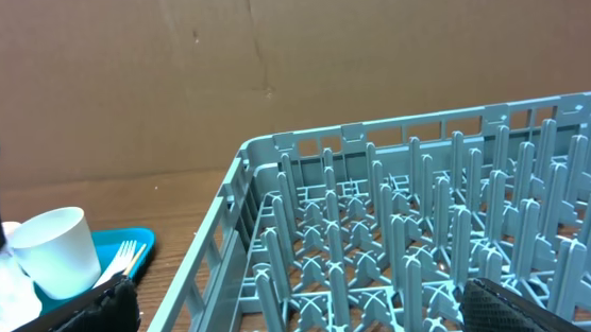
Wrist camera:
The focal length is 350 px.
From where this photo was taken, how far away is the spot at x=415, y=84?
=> Around 21.8 inches.
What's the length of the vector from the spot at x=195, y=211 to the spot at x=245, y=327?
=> Straight line: 10.0 inches.
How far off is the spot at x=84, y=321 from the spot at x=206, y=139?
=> My estimate is 23.4 inches.
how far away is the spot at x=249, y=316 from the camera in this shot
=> It's 12.6 inches away.
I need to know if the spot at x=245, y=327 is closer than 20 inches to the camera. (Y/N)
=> Y.
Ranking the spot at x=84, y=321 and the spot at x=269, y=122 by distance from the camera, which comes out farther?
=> The spot at x=269, y=122 is further away.
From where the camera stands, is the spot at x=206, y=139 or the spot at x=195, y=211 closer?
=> It looks like the spot at x=195, y=211 is nearer.
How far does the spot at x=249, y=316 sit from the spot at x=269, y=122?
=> 14.5 inches or so.
